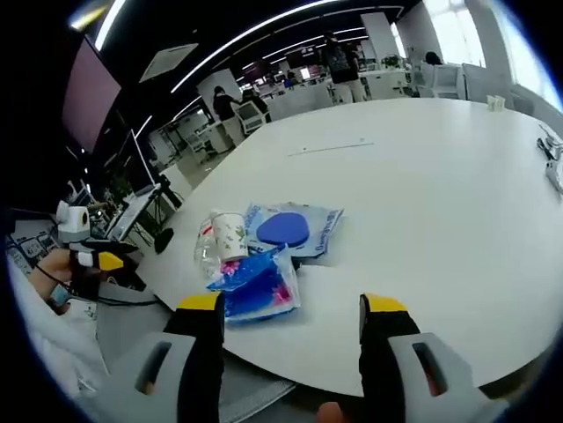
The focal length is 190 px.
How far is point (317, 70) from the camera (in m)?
2.514
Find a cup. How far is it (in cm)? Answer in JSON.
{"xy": [230, 233], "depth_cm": 31.0}
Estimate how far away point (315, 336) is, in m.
0.200
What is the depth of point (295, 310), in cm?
23.7
